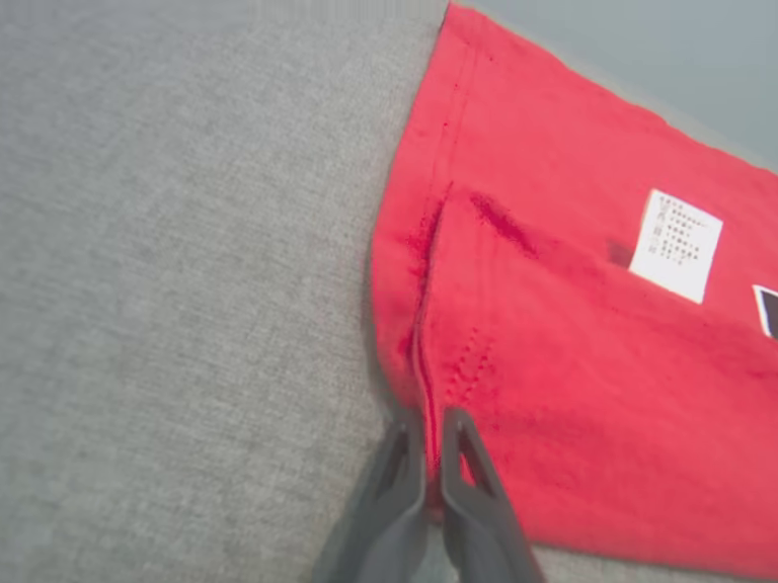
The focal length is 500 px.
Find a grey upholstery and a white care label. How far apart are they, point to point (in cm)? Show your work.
Grey upholstery: at (92, 168), depth ≈ 12.1 cm
White care label: at (678, 229), depth ≈ 15.5 cm
Gap in the image plane ≈ 16.1 cm
Depth gap = 15.5 - 12.1 = 3.4 cm
Total distance = sqrt(gap in the image plane^2 + depth gap^2) = sqrt(16.1^2 + 3.4^2) = 16.5 cm
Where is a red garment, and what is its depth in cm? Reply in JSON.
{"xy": [696, 451], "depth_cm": 12.3}
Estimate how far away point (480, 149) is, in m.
0.170
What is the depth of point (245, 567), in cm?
9.0
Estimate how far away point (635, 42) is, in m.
0.532
